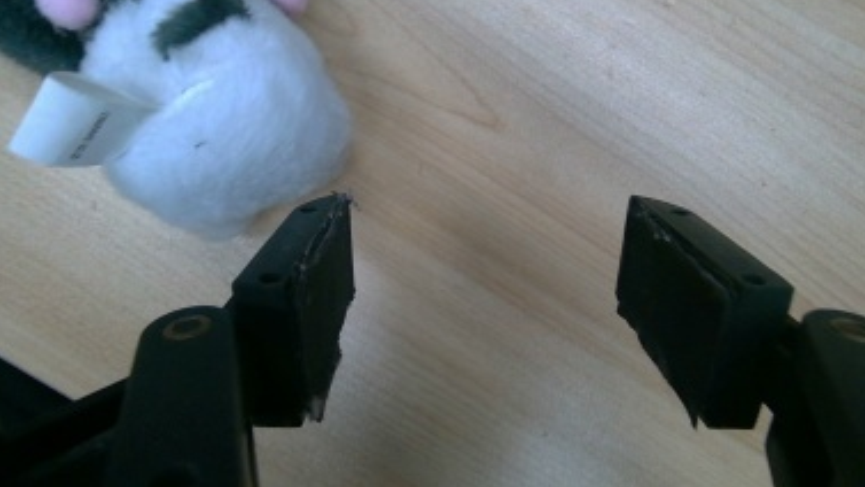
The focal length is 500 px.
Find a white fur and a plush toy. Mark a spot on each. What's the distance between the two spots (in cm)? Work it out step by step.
White fur: at (239, 148), depth ≈ 9.6 cm
Plush toy: at (154, 12), depth ≈ 9.3 cm
Offset across the image ≈ 3.0 cm
Depth offset = 9.6 − 9.3 = 0.3 cm
Straight-line distance = √(offset across the image² + depth offset²) = √(3.0² + 0.3²) = 3.0 cm
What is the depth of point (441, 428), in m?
0.146
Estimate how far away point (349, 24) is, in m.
0.142
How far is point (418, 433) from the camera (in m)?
0.146
